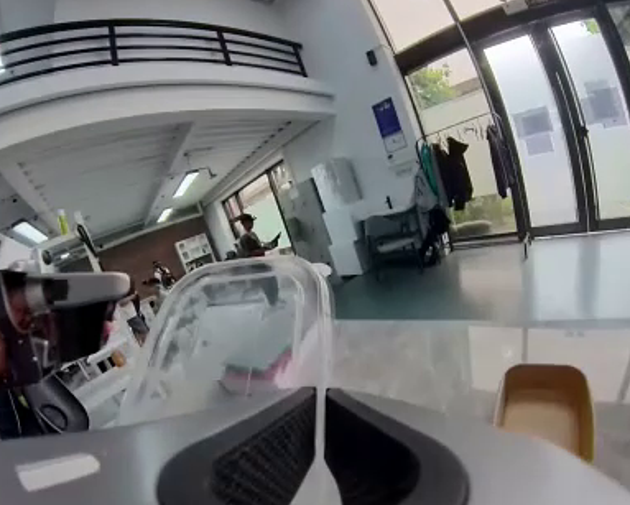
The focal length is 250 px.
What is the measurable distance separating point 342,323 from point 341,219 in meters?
2.85

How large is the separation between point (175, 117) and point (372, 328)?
2512 millimetres

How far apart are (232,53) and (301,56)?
1.28 metres

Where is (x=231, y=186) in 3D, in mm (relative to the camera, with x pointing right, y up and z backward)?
(-1882, 1488, -5393)

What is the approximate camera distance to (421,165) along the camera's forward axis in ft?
9.12

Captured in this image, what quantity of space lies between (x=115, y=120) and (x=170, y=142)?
54.16 inches

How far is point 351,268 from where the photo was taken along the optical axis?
3560 mm

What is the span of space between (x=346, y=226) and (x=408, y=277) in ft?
3.67

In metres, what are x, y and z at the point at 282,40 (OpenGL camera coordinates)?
(-0.502, 3.139, -3.070)

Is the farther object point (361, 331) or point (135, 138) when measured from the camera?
point (135, 138)

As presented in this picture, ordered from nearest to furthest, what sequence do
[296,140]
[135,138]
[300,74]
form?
[135,138], [300,74], [296,140]

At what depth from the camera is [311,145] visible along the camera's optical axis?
3917mm

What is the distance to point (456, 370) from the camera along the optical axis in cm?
36.6

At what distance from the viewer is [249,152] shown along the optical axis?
15.286 ft

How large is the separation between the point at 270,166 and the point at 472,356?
514.1 cm

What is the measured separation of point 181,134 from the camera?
267.6 centimetres

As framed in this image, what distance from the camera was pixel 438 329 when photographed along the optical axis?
0.50 m

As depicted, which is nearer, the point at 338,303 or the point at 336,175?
the point at 338,303

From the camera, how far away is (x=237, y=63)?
2.63 metres

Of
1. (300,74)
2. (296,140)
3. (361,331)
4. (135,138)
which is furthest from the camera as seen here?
(296,140)

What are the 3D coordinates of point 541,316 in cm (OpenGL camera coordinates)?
(154.0, -41.6, -128.8)

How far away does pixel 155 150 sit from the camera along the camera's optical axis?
2961 millimetres

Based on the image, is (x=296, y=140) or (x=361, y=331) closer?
(x=361, y=331)
